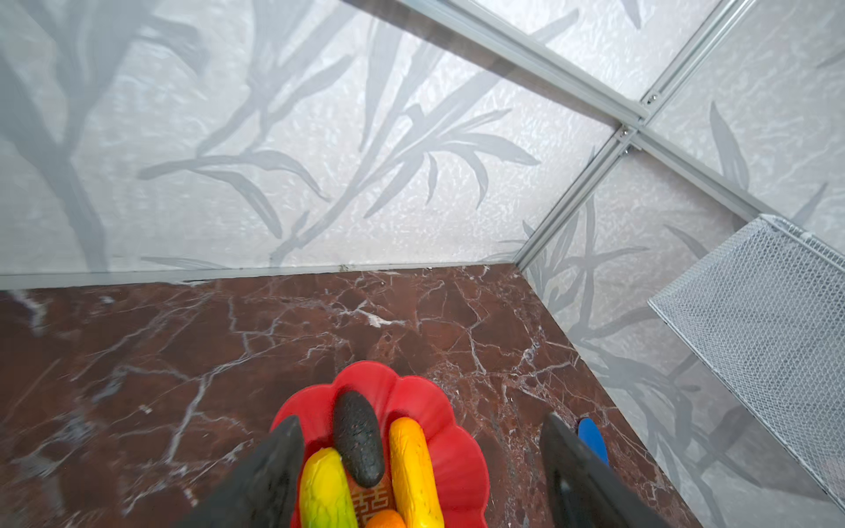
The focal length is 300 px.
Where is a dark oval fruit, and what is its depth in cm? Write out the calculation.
Location: (356, 435)
Endpoints: (334, 444), (379, 435)
Span in pixels = sqrt((379 - 334)**2 + (444 - 435)**2) = 46 px
True span ~ 4.9 cm
Depth = focal length * true span / span in pixels = 300 * 4.9 / 46 = 32.0 cm
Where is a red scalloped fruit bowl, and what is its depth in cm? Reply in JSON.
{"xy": [409, 397], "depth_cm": 38.7}
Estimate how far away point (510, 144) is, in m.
0.526
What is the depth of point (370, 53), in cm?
34.0
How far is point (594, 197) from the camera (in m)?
0.668
